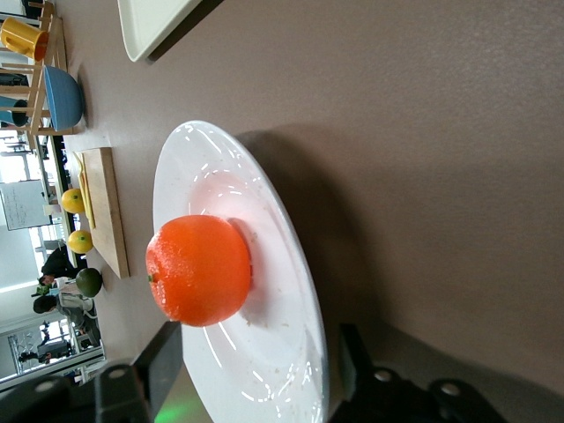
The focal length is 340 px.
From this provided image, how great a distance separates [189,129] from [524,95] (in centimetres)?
16.7

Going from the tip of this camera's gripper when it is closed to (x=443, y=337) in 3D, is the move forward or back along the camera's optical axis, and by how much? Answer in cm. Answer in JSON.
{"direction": "back", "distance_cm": 3.0}

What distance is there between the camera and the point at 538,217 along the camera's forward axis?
10.2 centimetres

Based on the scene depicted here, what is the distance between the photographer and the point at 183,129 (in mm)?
210

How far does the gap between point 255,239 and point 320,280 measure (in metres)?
0.050

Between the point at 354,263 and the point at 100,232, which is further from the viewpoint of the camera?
the point at 100,232

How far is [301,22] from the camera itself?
0.168 metres

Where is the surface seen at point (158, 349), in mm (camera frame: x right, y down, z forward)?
(-47, 51, 127)

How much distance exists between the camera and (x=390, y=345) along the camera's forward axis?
156mm

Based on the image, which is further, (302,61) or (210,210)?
(210,210)

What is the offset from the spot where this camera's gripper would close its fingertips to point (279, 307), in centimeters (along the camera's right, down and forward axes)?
(0.8, -0.3, 4.2)

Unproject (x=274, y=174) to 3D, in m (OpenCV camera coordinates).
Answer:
(-0.006, -0.023, 0.206)

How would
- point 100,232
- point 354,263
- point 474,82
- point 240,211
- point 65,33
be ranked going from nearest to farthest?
1. point 474,82
2. point 354,263
3. point 240,211
4. point 100,232
5. point 65,33

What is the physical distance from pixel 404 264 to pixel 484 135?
59 millimetres

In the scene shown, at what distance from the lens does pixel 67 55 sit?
0.820 metres

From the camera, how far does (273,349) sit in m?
0.223

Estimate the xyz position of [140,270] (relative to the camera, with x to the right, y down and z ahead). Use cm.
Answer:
(-23.2, 9.2, 54.8)

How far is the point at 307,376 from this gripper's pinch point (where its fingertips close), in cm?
4.4

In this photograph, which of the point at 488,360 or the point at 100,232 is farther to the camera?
the point at 100,232

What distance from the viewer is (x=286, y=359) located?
21.0 centimetres

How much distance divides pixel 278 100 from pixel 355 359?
0.458ft

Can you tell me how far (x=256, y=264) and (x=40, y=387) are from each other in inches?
5.14

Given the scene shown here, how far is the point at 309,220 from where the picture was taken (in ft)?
0.613

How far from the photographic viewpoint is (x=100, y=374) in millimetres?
112

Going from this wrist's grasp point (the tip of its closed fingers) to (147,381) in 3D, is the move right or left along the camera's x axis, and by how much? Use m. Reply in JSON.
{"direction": "left", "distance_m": 0.036}

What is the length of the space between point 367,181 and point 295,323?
0.093 metres

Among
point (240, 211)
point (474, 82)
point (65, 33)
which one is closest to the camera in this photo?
point (474, 82)
